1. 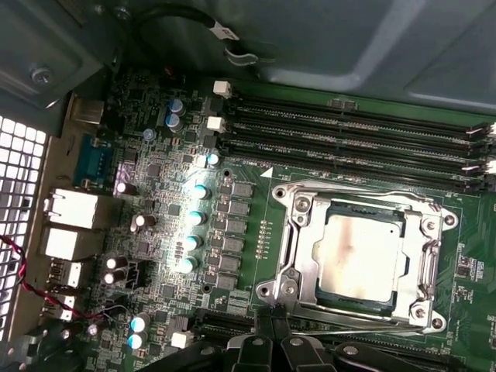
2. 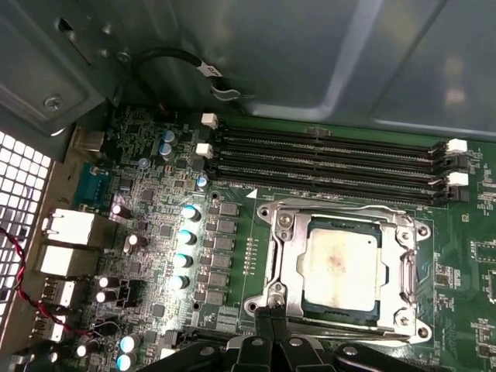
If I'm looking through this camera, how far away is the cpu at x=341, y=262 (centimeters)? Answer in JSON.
{"answer_cm": 17.1}

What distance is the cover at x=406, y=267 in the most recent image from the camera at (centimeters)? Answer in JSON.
{"answer_cm": 17.1}

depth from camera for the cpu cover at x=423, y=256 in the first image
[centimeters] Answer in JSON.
{"answer_cm": 16.2}

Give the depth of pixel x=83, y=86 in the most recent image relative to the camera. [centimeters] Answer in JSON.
{"answer_cm": 14.4}

